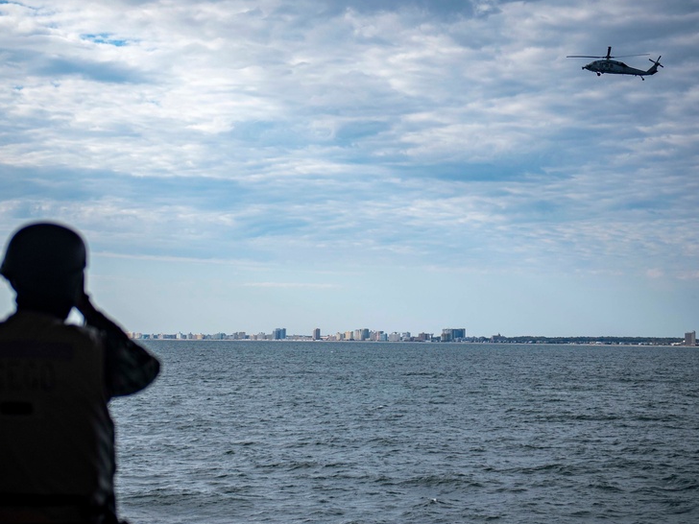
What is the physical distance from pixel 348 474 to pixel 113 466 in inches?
1137

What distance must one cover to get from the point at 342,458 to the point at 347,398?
3598cm

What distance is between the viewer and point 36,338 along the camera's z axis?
2642 mm

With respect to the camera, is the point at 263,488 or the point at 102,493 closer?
the point at 102,493

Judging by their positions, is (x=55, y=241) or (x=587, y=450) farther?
(x=587, y=450)

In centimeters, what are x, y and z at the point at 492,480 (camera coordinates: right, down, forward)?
(542, 835, 3043)

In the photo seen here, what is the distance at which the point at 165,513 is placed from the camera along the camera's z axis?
23.1m

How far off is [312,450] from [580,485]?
12.6 metres

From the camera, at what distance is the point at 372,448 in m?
38.1

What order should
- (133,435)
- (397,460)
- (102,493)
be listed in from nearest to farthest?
(102,493), (397,460), (133,435)

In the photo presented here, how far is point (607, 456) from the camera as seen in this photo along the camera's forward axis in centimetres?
3780

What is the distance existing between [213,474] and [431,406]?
117 feet

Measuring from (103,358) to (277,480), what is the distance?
27743 millimetres

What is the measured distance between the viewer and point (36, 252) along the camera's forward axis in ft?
9.32

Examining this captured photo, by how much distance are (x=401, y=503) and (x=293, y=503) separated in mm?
3478

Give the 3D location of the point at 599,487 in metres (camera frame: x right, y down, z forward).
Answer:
(9.18, 8.30, 29.59)

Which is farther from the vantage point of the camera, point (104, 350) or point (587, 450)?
point (587, 450)

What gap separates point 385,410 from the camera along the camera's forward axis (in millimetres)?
59812

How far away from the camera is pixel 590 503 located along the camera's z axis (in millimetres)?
26482

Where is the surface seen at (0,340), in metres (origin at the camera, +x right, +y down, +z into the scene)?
(-1.20, 0.27, 2.64)

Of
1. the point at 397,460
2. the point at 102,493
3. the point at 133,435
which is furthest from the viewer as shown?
the point at 133,435

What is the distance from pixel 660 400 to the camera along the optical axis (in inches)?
2946

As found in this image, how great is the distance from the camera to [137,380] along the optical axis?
112 inches
